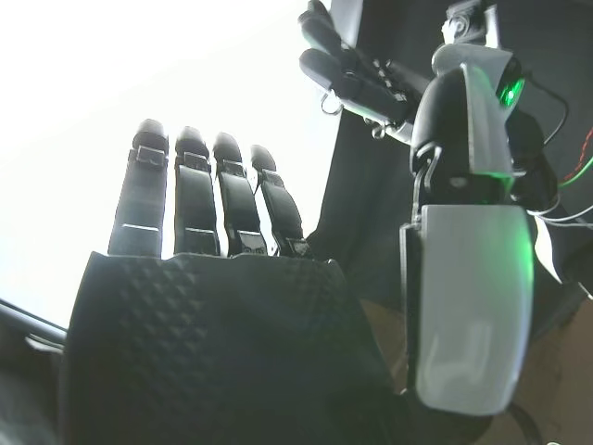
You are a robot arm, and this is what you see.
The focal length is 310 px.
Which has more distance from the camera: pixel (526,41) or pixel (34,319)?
Pixel (526,41).
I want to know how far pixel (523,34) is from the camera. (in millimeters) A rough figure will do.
Roughly 693 millimeters.
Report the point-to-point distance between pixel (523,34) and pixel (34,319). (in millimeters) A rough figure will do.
Roughly 1033 millimeters.
